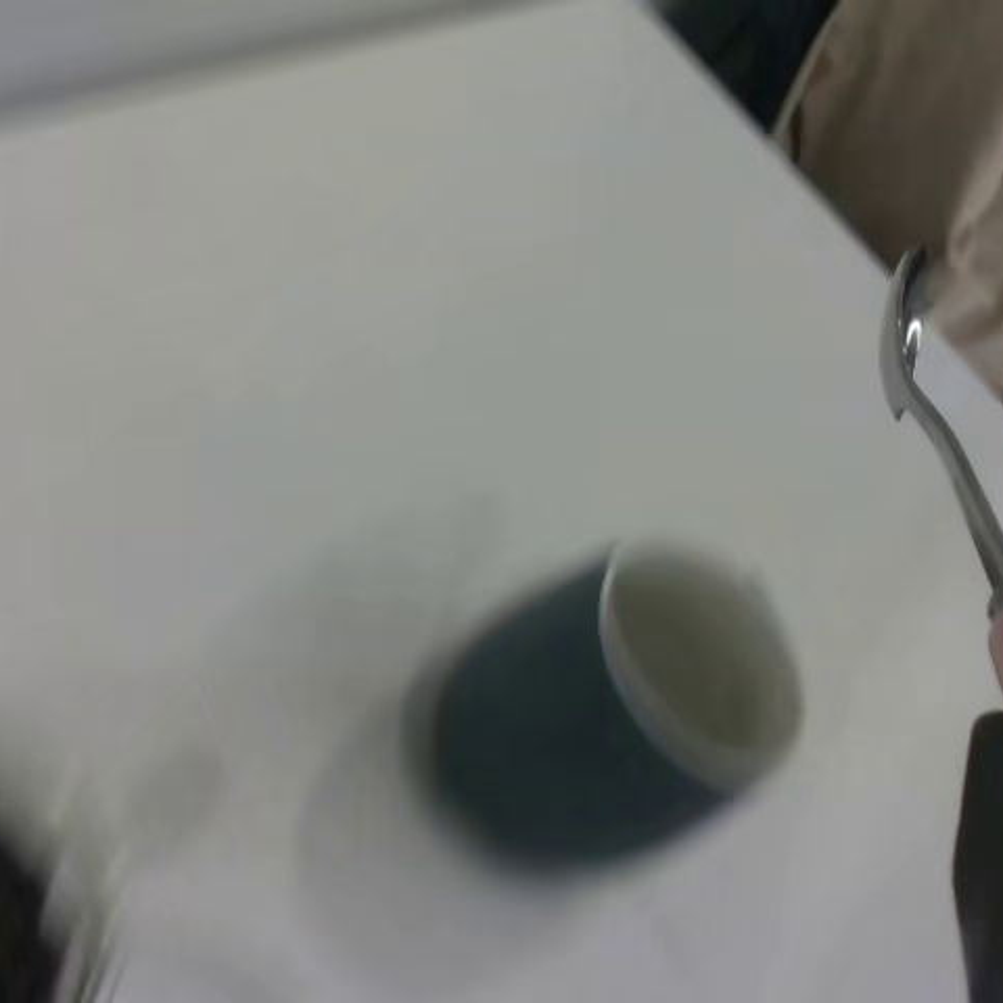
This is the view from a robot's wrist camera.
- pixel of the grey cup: [621, 698]
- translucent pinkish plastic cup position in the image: not in the image
